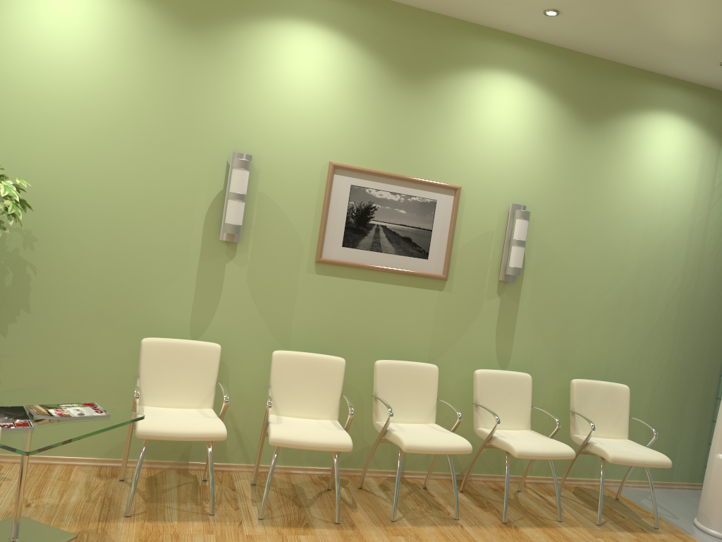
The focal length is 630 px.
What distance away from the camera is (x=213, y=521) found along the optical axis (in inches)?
136

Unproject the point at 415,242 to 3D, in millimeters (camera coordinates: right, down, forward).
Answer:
(394, -206, 4505)

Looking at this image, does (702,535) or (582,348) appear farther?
(582,348)

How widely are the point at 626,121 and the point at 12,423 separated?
4.62 meters

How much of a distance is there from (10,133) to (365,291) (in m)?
2.44

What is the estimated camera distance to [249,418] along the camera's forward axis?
426cm

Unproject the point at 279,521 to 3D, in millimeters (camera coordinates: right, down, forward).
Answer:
(-466, 1435, 3580)

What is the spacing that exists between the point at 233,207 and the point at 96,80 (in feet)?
3.70

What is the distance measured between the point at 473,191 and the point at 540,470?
7.41ft

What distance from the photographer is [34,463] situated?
3878mm

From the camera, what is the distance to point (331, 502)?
13.0 ft

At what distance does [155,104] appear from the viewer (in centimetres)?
395

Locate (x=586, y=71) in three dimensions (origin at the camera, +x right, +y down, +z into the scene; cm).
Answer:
(174, -153, 481)

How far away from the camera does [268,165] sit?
13.7ft

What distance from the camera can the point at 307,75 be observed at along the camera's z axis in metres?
4.21

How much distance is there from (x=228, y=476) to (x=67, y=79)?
2703 millimetres

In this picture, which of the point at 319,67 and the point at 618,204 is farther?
the point at 618,204

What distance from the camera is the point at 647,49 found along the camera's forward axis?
4528mm

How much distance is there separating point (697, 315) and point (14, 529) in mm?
5100

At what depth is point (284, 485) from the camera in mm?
4118

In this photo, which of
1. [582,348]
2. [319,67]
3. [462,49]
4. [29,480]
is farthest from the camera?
[582,348]

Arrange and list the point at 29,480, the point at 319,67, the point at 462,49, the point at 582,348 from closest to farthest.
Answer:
1. the point at 29,480
2. the point at 319,67
3. the point at 462,49
4. the point at 582,348

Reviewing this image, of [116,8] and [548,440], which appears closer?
[116,8]
